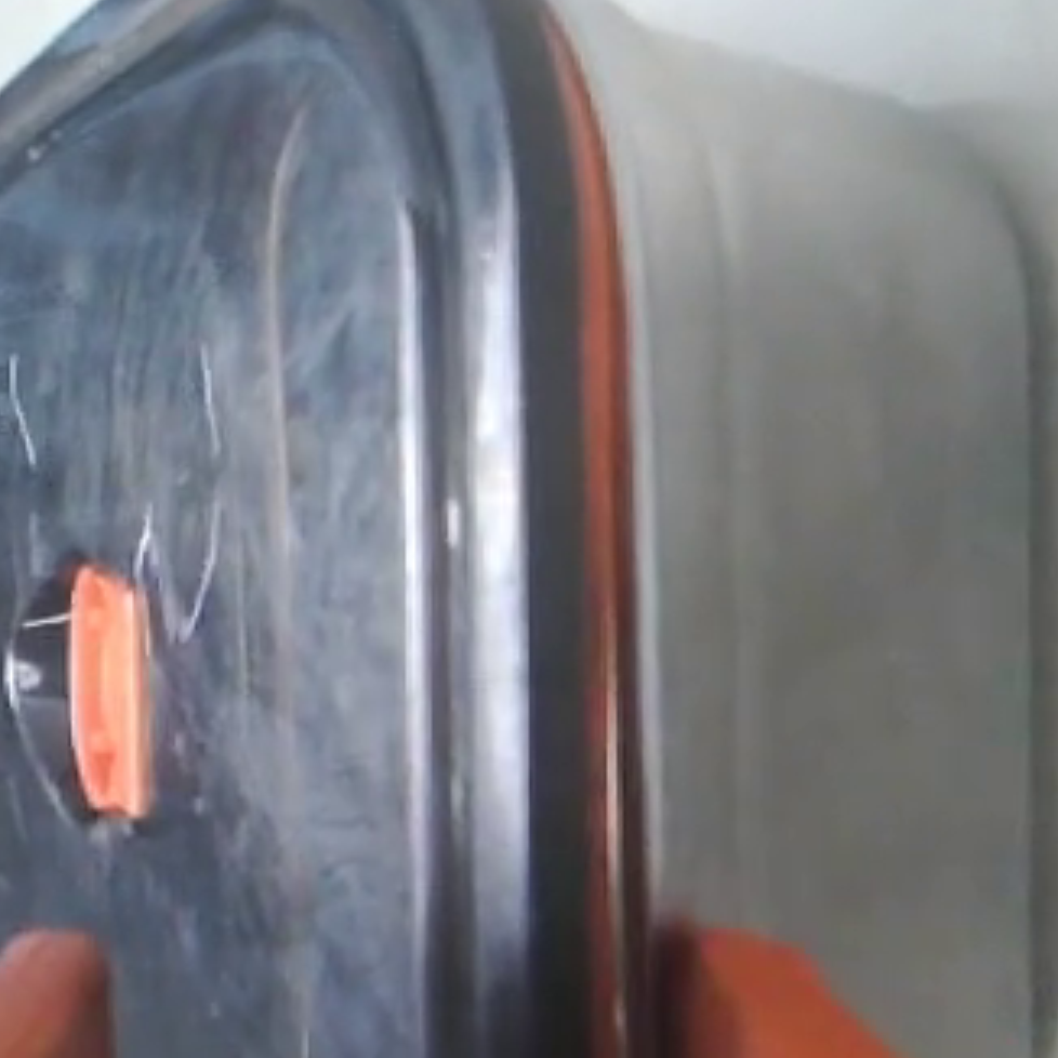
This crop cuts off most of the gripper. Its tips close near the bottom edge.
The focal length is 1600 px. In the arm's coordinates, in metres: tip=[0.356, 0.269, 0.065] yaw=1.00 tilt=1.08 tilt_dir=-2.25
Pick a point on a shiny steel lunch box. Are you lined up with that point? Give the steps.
Shiny steel lunch box: at (822, 501)
Spot straight below the gripper: (430, 1045)
Offset right in the picture ~ -0.011 m, ignoring height (the point only appears right of the landing spot because of the viewpoint)
Offset up in the picture ~ 0.037 m
Picture right, in the arm's axes = (cos(yaw), sin(yaw)) = (cos(1.00), sin(1.00)) = (0.540, 0.841)
Picture up, in the arm's axes = (-sin(yaw), cos(yaw)) = (-0.841, 0.540)
Move = offset right * picture right + offset up * picture up = -0.011 * (0.540, 0.841) + 0.037 * (-0.841, 0.540) = (-0.037, 0.011) m
Target = tip + move = (0.356, 0.269) + (-0.037, 0.011) = (0.319, 0.280) m
Distance to move = sqrt((-0.037)**2 + 0.011**2) = 0.039 m
Lined up (within 0.02 m)? 0.039 >= 0.02, so no
